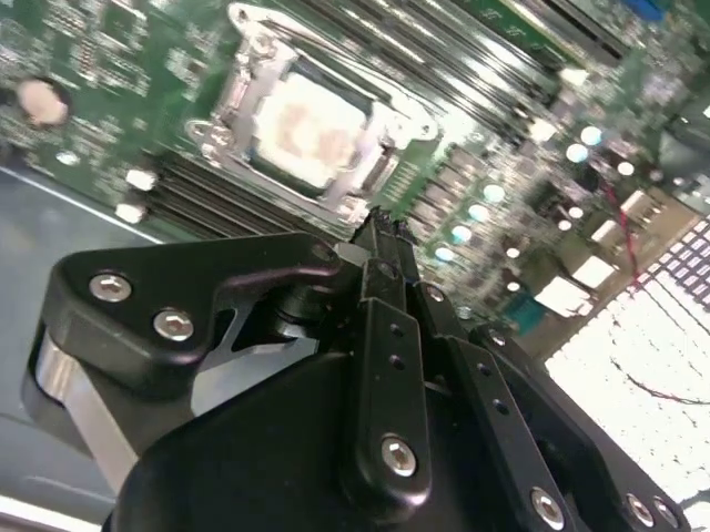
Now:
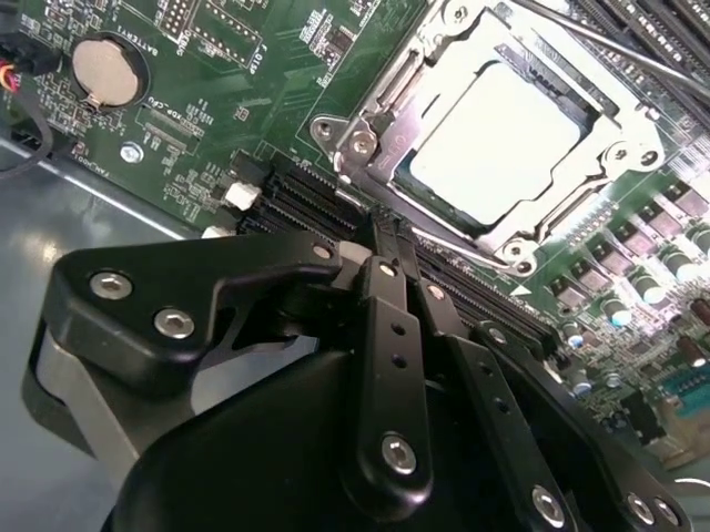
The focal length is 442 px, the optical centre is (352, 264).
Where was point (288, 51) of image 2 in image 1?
[163, 78]
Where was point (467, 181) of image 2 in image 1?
[298, 156]
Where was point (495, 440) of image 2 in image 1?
on the gripper
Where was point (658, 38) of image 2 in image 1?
[400, 47]
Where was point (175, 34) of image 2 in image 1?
[86, 73]
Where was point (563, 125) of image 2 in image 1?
[351, 111]
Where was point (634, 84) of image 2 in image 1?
[395, 78]
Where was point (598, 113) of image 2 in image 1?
[373, 100]
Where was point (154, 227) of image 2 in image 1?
[88, 211]
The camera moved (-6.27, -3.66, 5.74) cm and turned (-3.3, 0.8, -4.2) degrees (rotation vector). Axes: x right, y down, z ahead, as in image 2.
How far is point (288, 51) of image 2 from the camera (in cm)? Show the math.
Same point in image 1: (163, 78)
Lens distortion: small
With the camera's turn undone = (163, 78) rotated by (3.3, -0.8, 4.2) degrees = (166, 32)
Disparity in x = 166 - 288 = -122 px
Pixels from centre = 166 - 352 = -186 px
Depth = (focal length * move right - pixels from centre * move ahead) / disparity = (442 * (-6.27) - (-186) * 5.74) / (-122) = (-2771.34 - (-1067.64)) / (-122) = -1703.7 / (-122) = 14.0 cm
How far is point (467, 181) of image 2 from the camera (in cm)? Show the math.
Same point in image 1: (298, 156)
Lens distortion: small
With the camera's turn undone = (298, 156) rotated by (3.3, -0.8, 4.2) degrees = (300, 124)
Disparity in x = 300 - 467 = -167 px
Pixels from centre = 300 - 352 = -52 px
Depth = (focal length * move right - pixels from centre * move ahead) / disparity = (442 * (-6.27) - (-52) * 5.74) / (-167) = (-2771.34 - (-298.48)) / (-167) = -2472.86 / (-167) = 14.8 cm
